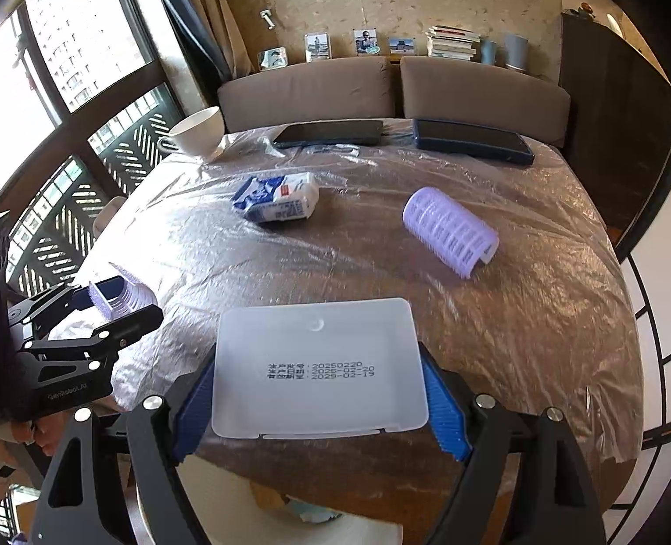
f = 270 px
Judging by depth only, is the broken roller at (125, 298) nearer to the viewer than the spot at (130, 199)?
yes
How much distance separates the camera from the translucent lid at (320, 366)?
around 8.7 cm
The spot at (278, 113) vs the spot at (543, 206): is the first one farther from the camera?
yes
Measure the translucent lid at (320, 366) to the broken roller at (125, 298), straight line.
around 17.6 cm
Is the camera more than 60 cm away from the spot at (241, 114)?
yes
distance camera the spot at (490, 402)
around 6.9 cm
